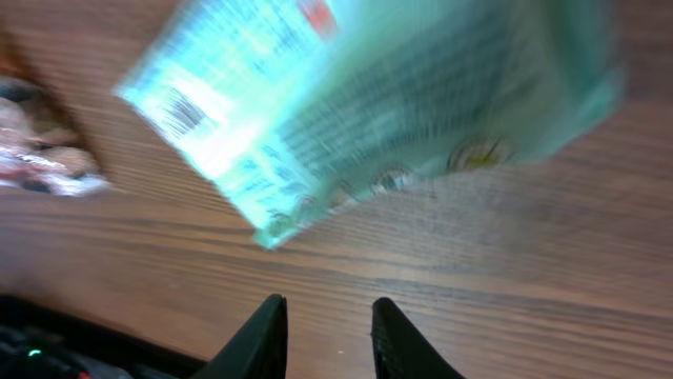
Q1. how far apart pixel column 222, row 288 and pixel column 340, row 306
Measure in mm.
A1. Somewhere around 76 mm.

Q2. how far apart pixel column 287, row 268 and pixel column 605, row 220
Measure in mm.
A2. Somewhere around 130 mm.

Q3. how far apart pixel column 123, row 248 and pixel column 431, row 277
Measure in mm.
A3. Somewhere around 189 mm.

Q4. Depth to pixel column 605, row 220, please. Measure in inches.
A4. Approximately 4.1 in.

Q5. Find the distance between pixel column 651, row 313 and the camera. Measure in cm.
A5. 12.0 cm, roughly.

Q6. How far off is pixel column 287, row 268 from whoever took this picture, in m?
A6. 0.172 m or so.

